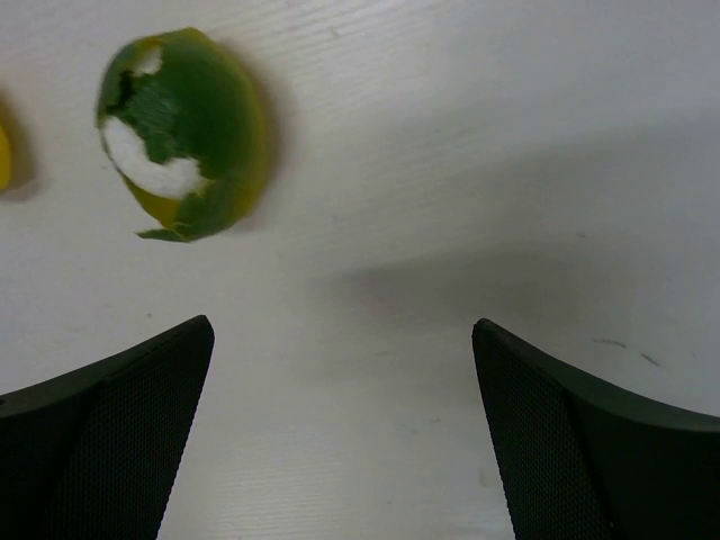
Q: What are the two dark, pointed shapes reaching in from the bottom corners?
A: Your gripper's fingers
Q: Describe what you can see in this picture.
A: A green, partly peeled fruit-like object with white patches sits on a pale surface, with a bit of something yellow at the left edge and two dark gripper fingers at the bottom.
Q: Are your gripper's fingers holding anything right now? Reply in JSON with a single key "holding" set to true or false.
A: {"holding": false}
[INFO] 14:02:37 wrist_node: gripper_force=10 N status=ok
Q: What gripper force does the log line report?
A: The log line reports a gripper force of 10 N.
Q: Can you estimate how far the dark green fruit seen at [186, 135] is from the spot at pixel [628, 141], in cm? Reply in plain English.
A: About 17.1 cm apart.
